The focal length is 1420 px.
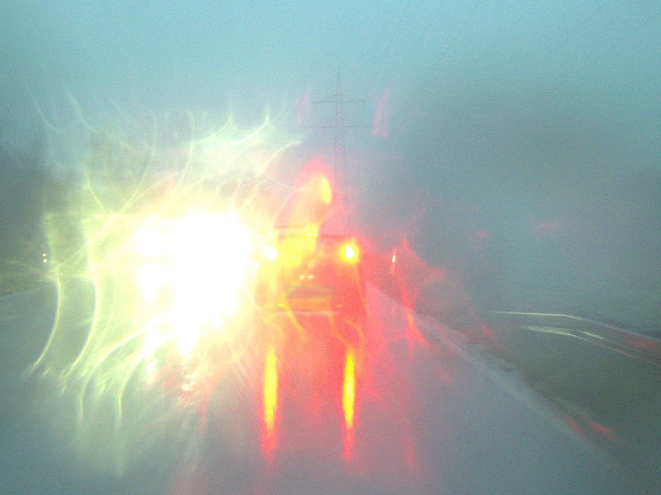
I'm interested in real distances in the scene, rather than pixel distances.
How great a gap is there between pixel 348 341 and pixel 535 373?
6216 mm

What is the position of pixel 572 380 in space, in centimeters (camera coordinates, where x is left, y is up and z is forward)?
(-223, -122, 1310)

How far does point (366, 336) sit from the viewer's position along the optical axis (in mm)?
19921

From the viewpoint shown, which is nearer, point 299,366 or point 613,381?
point 613,381

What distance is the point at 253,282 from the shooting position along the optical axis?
19.9 metres

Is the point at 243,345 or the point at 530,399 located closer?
the point at 530,399

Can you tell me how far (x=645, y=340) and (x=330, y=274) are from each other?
8086 millimetres

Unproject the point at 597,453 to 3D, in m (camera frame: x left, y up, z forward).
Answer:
(-1.81, -1.39, 9.64)

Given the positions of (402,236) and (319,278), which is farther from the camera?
(402,236)

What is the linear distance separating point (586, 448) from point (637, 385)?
209cm

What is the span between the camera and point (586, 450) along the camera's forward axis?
31.9ft

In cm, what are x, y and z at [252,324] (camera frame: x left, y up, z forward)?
(110, -107, 1990)

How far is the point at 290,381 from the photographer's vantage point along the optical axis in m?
20.0

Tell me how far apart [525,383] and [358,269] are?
658cm

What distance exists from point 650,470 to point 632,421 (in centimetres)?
173

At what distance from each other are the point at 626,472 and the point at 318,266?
451 inches

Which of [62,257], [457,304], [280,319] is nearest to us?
[280,319]

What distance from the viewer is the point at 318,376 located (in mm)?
19989

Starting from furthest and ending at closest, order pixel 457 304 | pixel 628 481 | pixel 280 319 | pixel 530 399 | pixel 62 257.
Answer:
pixel 62 257 > pixel 457 304 > pixel 280 319 > pixel 530 399 > pixel 628 481

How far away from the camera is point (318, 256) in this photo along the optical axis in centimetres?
1999

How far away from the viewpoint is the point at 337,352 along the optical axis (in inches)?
788

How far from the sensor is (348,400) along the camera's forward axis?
19.9 metres

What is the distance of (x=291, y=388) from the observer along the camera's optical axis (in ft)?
65.9
